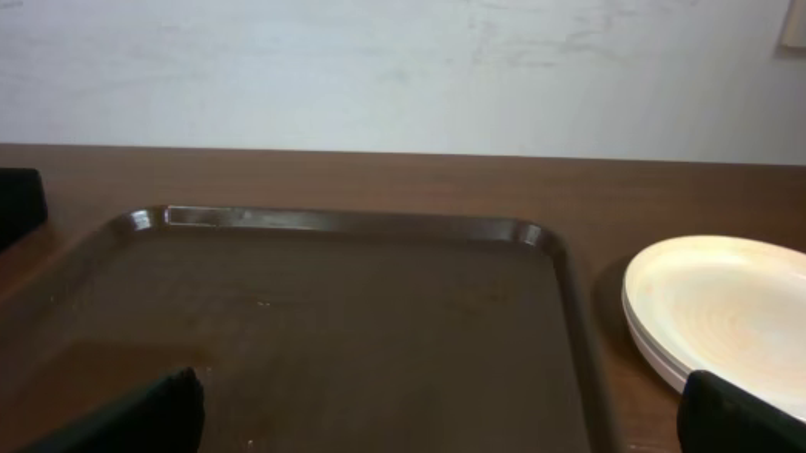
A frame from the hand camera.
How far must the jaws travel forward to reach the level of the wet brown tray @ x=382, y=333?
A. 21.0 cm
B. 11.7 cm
A
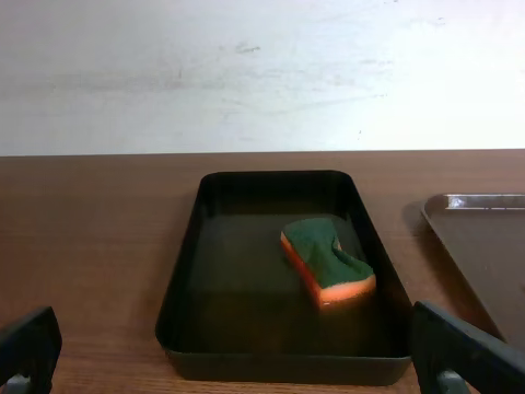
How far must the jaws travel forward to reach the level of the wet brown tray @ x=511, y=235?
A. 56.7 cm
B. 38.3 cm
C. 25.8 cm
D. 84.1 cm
C
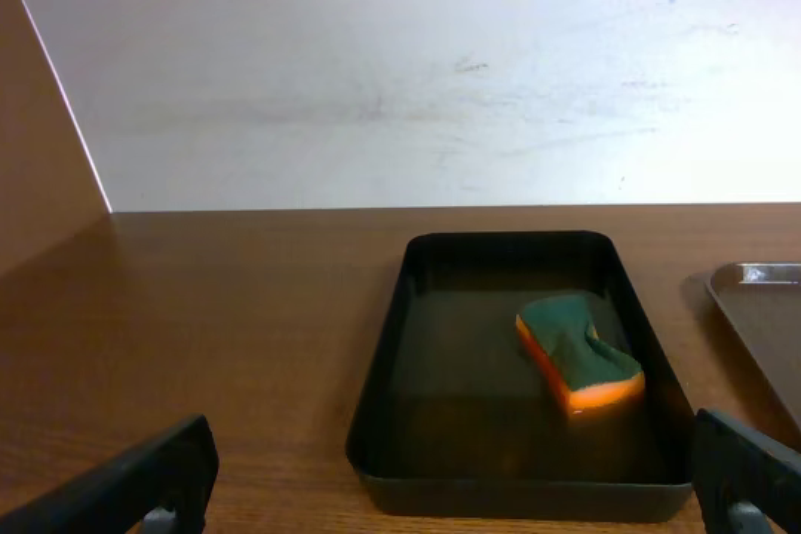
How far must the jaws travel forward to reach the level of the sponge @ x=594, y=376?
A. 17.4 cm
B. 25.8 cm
A
